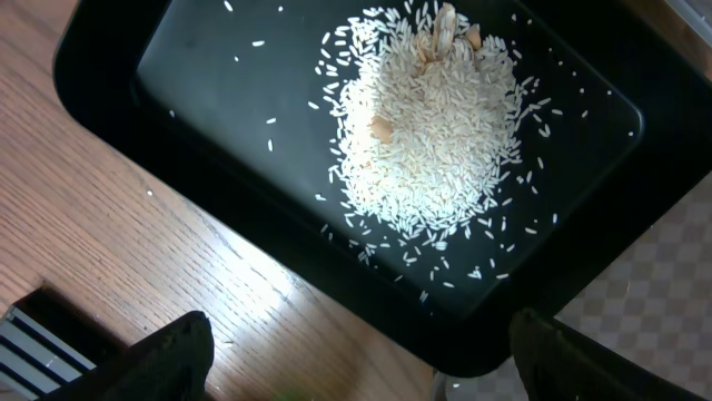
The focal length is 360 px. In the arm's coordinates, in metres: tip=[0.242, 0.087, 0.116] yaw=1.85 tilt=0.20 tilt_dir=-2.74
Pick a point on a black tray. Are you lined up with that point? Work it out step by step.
Black tray: pixel (621, 176)
Spot straight below the gripper: (363, 204)
Error right in the picture: about 0.144 m
Error up in the picture: about 0.020 m
Picture right, in the arm's axes = (cos(yaw), sin(yaw)) = (cos(1.85), sin(1.85)) = (-0.276, 0.961)
Picture up, in the arm's axes = (-sin(yaw), cos(yaw)) = (-0.961, -0.276)
Move = error right * picture right + error up * picture up = 0.144 * (-0.276, 0.961) + 0.020 * (-0.961, -0.276) = (-0.059, 0.133) m
Goal = tip + move = (0.242, 0.087) + (-0.059, 0.133) = (0.183, 0.220) m
Length of the move = sqrt((-0.059)^2 + 0.133^2) = 0.145 m
Lined up (within 0.02 m)? 0.145 >= 0.02, so no
